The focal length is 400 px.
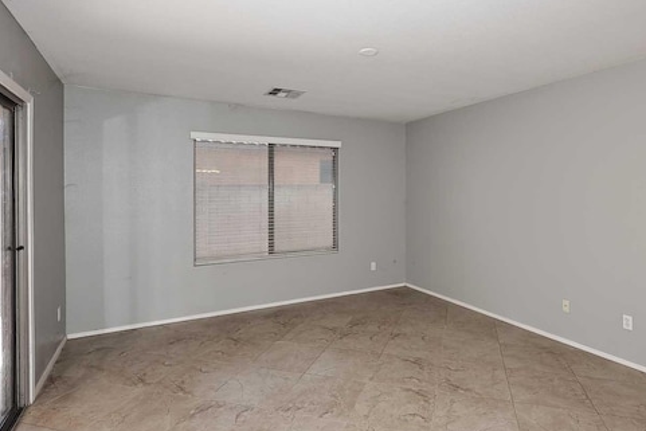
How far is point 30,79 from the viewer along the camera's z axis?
280cm

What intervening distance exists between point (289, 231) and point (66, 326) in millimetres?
2398

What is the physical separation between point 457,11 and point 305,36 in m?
0.98

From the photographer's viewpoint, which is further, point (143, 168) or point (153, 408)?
point (143, 168)

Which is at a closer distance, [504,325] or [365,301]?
[504,325]

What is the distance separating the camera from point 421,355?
3452mm

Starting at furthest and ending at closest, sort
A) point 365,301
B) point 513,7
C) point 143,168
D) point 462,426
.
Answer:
point 365,301
point 143,168
point 462,426
point 513,7

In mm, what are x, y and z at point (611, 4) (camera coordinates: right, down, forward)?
(1587, -1159, 1981)

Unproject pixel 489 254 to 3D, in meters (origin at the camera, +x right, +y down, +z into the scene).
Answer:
(1.88, 0.43, 4.37)

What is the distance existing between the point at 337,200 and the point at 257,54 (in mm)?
2664

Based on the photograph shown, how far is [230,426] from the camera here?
8.34 feet

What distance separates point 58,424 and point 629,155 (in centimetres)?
439

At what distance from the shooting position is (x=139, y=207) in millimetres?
4309

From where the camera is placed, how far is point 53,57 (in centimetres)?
311

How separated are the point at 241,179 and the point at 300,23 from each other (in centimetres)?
265

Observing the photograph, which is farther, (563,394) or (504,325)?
(504,325)

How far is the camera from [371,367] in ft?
10.7

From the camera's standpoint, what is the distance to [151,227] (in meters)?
4.37

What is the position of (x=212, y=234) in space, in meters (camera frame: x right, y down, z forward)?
(-1.23, 0.20, 4.67)

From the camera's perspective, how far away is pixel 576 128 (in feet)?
11.0

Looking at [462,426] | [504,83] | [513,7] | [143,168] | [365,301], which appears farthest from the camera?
[365,301]

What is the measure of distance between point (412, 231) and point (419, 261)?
16.8 inches

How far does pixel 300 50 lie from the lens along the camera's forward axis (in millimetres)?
2830
